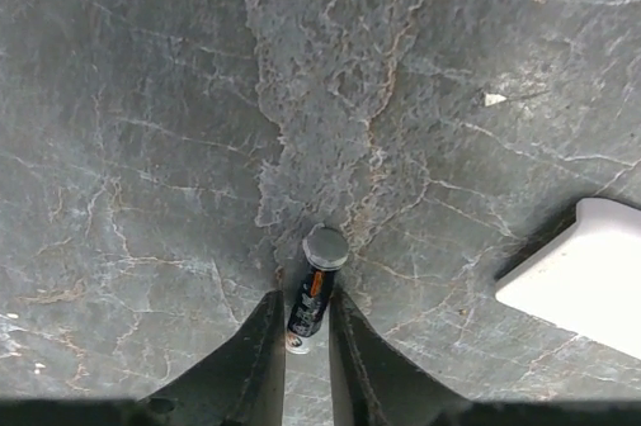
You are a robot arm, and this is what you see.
Sideways adjustment for the thin white plastic plate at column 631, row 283? Reply in plain English.
To line the gripper up with the thin white plastic plate, it needs to move 72 millimeters right.
Estimate the camera's range to the thin white plastic plate. Reply in plain English.
The thin white plastic plate has a depth from the camera of 121 millimeters.
